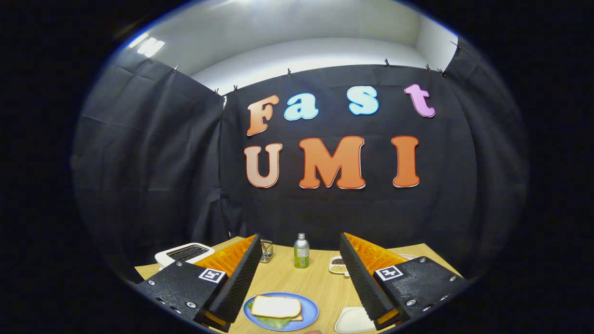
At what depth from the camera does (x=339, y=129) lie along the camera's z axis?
0.89 meters

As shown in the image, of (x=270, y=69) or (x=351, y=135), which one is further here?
(x=270, y=69)

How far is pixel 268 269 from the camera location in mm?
544

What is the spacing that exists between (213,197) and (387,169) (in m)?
1.23

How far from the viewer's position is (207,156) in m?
1.17

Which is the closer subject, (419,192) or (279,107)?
(419,192)

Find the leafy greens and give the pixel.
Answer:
(272,322)

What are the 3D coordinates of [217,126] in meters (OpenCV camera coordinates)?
(-0.745, -0.435, 1.304)

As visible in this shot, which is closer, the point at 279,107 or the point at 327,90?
the point at 327,90

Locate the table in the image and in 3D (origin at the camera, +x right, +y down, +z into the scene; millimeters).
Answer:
(320, 281), at (87, 495, 441)

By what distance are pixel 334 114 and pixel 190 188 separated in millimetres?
1178

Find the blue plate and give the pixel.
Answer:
[310,314]

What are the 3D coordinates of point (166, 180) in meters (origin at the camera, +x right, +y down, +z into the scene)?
(-0.897, 0.095, 0.815)

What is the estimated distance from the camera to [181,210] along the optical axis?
0.89m

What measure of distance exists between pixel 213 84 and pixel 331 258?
2.67 m

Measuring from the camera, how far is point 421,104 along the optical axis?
0.70 meters

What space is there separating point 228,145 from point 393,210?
1321 millimetres

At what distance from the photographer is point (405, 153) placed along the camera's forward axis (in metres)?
0.73

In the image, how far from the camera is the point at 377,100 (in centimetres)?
82.3

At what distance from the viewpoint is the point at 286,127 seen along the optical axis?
3.420 ft
